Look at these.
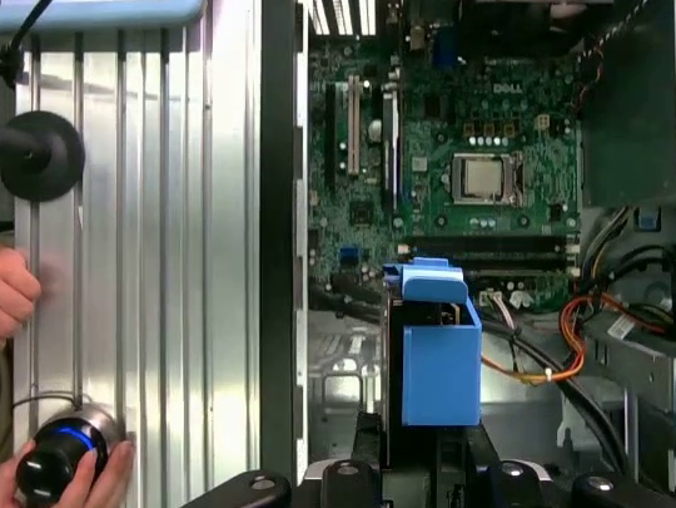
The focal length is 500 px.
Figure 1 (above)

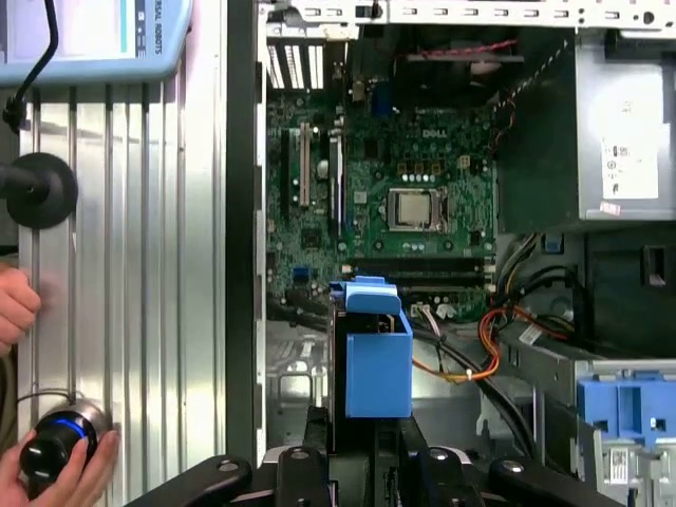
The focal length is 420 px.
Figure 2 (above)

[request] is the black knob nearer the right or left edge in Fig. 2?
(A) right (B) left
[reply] B
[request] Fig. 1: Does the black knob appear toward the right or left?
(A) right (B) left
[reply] B
